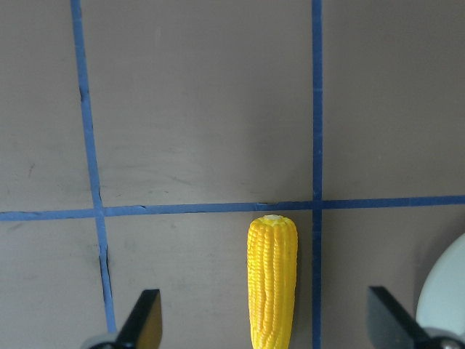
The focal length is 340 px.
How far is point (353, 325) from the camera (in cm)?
38.5
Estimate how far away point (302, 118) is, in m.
0.346
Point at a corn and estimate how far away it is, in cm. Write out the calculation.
Location: (272, 238)
Endpoints: (248, 281), (295, 281)
Span in pixels = 295 - 248 = 47 px
Physical span ≈ 4.8 cm
Depth = focal length · physical span / span in pixels = 340 · 4.8 / 47 = 34.7 cm
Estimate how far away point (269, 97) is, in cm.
34.4
